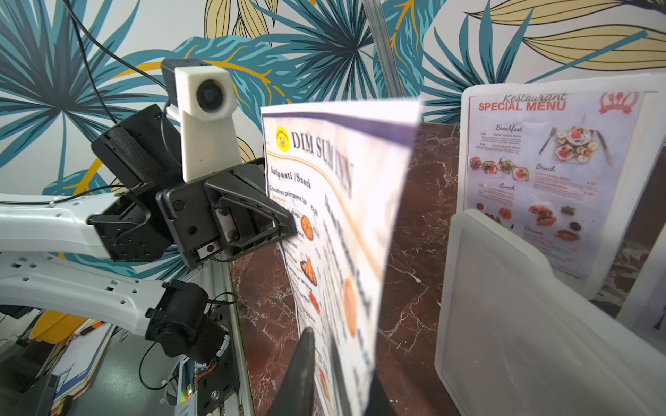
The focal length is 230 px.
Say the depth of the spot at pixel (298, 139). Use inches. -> 4.2 inches
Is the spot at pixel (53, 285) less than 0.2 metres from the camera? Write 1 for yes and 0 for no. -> 0
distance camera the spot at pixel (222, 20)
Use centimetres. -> 54.2 centimetres
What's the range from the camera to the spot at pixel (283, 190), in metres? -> 0.148 metres
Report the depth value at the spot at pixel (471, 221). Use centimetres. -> 15.9 centimetres
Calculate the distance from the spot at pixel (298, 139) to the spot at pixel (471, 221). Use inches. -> 5.0 inches
